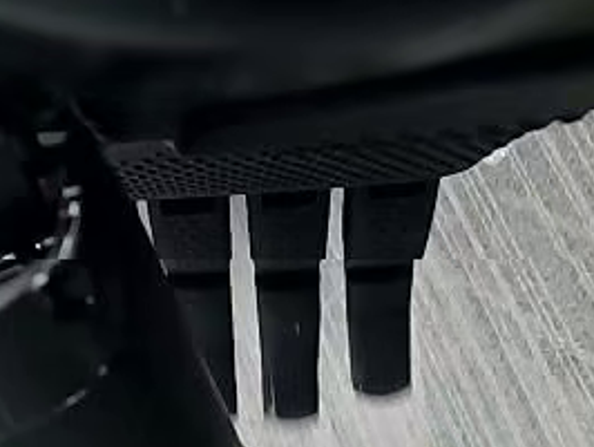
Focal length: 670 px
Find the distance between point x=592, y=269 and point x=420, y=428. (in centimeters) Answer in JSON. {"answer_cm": 38.3}
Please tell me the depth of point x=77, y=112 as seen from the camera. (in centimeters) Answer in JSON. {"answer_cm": 6.3}
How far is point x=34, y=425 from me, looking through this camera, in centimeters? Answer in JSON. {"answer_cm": 5.9}
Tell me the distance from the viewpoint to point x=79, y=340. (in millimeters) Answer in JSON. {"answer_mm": 60}
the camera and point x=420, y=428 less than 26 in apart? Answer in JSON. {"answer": false}
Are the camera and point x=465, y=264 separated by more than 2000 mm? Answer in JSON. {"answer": false}
